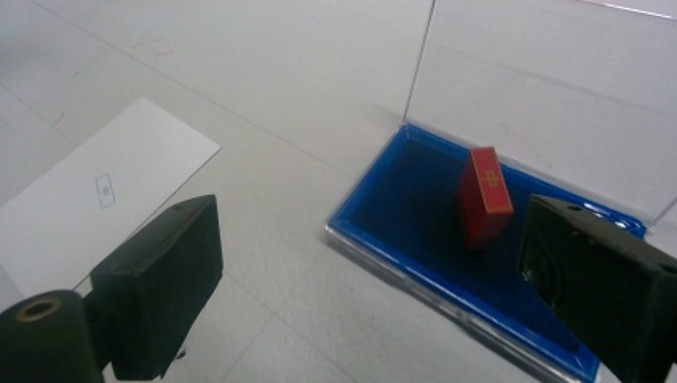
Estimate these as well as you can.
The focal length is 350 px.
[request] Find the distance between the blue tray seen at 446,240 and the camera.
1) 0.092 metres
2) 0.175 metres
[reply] 2
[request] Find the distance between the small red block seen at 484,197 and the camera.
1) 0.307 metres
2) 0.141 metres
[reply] 2
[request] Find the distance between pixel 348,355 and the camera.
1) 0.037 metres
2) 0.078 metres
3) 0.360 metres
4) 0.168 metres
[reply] 4
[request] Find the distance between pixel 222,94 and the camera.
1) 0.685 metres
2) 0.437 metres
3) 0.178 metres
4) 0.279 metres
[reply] 4
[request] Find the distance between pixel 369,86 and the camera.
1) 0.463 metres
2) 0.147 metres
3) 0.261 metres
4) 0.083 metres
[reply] 3
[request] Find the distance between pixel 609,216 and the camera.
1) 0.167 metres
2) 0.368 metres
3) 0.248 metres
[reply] 1
